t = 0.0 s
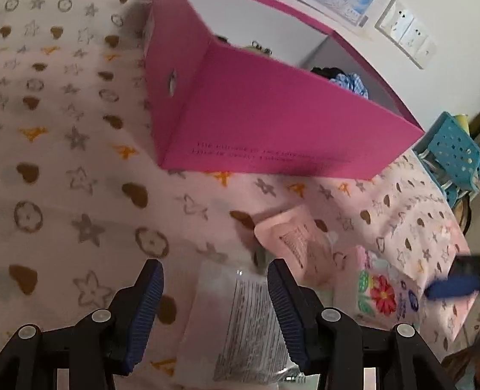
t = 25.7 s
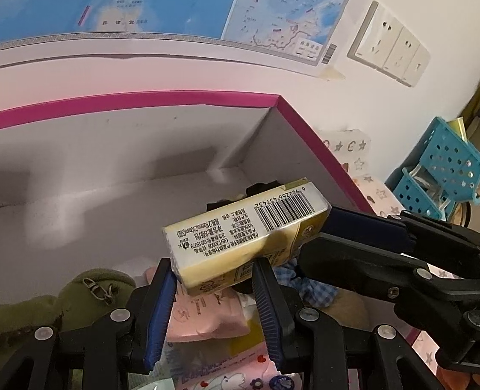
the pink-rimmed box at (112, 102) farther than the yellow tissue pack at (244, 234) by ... 5 cm
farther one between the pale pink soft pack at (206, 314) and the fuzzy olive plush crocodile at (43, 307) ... the pale pink soft pack
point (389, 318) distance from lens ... 17 cm
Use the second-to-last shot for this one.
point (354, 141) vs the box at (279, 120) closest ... the box at (279, 120)
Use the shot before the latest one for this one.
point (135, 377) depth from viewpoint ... 10 cm
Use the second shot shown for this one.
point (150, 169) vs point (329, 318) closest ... point (329, 318)
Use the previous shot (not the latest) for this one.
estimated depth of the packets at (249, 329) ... 13 cm
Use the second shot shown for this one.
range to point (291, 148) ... 24 cm
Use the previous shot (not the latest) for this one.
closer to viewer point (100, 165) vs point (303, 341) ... point (303, 341)
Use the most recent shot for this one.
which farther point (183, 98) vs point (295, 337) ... point (183, 98)
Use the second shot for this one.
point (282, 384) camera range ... 13 cm
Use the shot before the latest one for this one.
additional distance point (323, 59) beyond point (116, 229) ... 25 cm
